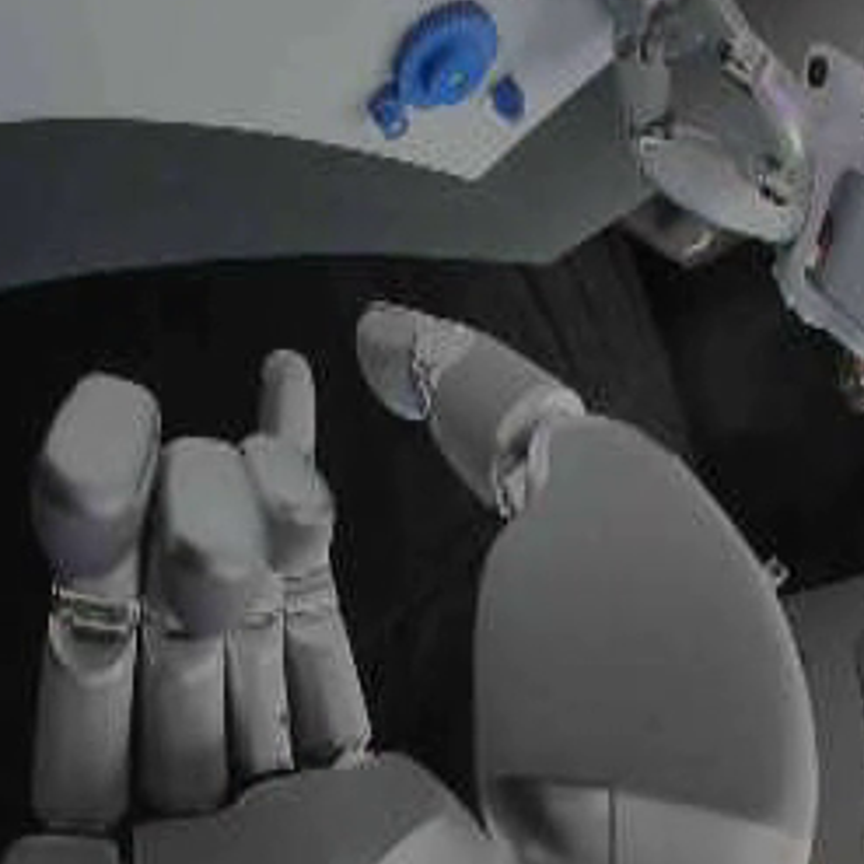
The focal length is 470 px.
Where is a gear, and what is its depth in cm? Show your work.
Pixel: (442, 50)
Opposite edges: (447, 5), (447, 103)
Span in the image = 103 - 5 = 98 px
Actual span ≈ 4.5 cm
Distance = focal length × actual span / span in the image = 470 × 4.5 / 98 = 21.6 cm
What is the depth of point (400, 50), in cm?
20.6
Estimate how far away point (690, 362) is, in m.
2.31
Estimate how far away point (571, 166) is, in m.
0.44
